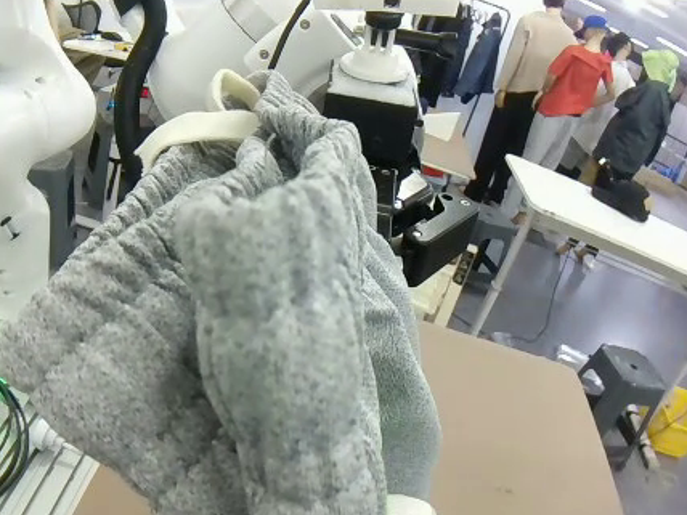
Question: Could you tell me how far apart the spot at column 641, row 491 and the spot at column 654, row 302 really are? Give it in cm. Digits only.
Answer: 211.5

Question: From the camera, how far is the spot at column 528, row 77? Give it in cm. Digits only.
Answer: 384.8

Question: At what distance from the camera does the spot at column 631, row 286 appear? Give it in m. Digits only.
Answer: 3.834

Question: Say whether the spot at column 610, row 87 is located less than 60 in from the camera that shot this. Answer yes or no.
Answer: No.

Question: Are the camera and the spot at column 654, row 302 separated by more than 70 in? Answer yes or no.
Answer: Yes.

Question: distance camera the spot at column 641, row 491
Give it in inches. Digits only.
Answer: 77.1

